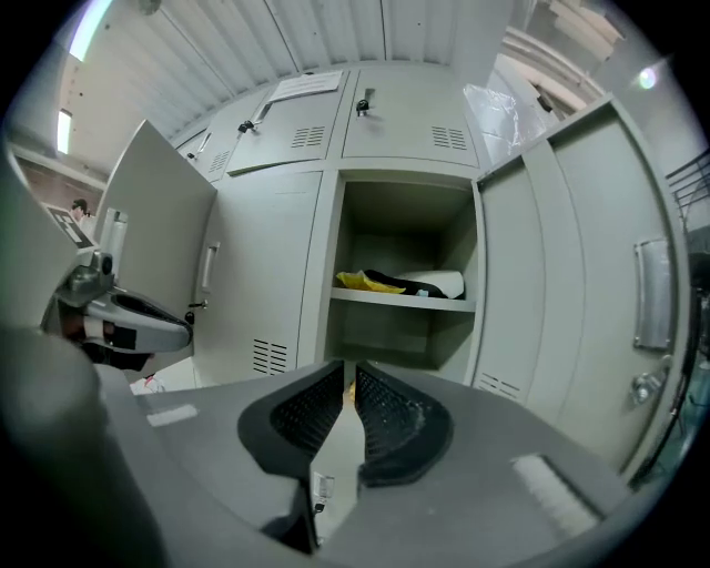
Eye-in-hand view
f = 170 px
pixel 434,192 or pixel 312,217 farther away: Pixel 434,192.
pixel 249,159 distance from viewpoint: 304 mm.
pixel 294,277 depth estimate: 262 mm.
